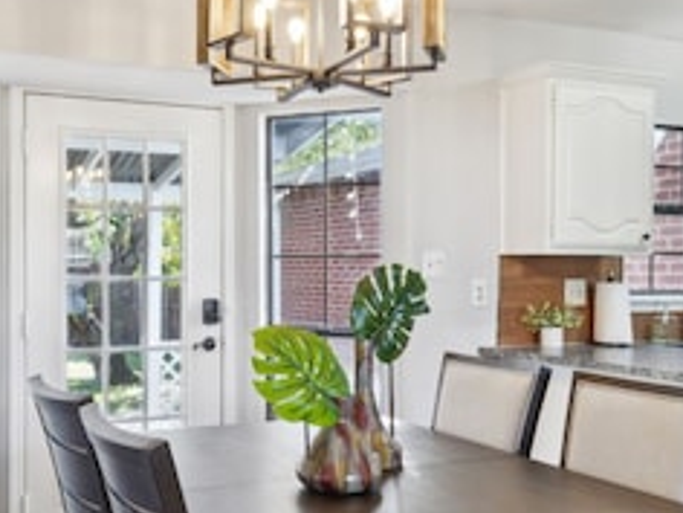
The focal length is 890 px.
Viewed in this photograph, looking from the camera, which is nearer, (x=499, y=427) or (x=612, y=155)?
(x=499, y=427)

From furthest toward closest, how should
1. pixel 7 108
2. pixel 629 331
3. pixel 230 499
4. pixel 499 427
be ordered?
pixel 629 331 → pixel 7 108 → pixel 499 427 → pixel 230 499

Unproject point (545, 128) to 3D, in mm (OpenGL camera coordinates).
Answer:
(877, 552, -3988)

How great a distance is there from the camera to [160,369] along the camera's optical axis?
13.0ft

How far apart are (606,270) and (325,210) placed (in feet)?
4.78

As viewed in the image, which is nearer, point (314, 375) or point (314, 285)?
point (314, 375)

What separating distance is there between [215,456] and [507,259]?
223 centimetres

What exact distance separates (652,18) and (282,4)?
8.52ft

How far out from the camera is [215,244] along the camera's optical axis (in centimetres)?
407

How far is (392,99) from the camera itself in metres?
4.04

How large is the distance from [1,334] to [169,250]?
83 cm

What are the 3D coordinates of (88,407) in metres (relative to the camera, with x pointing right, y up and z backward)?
(-0.52, -0.31, -1.77)

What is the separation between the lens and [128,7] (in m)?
3.40

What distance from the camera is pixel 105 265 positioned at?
384 centimetres

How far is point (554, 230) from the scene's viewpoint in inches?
157

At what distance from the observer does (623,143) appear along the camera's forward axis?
4.17m

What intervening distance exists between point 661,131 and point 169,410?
2.96 meters

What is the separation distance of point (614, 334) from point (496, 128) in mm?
1128

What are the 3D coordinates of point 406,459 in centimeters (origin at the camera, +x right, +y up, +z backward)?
(17, -54, -238)

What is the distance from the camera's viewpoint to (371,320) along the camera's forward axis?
6.92 ft

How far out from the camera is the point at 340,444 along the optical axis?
2.02 m

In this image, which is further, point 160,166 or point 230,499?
point 160,166

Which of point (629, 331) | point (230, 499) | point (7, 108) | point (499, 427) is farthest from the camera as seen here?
point (629, 331)
